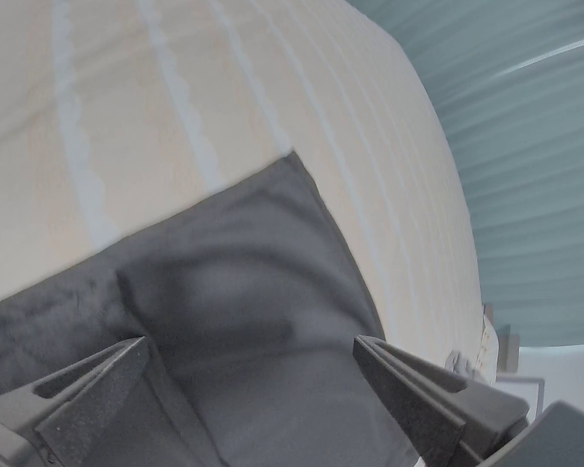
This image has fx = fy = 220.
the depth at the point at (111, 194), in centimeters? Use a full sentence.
The distance from the camera to the point at (111, 194) is 9.8 cm.
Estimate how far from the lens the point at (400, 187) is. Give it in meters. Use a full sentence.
The estimated depth of the point at (400, 187) from the camera is 0.343 m.
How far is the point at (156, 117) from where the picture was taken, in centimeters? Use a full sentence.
The range from the camera to the point at (156, 117) is 12.0 cm.
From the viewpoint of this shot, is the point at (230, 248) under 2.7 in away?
No.
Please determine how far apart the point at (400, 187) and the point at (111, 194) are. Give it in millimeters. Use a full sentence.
A string stretched from the point at (400, 187) to the point at (111, 194) would measure 370 mm.
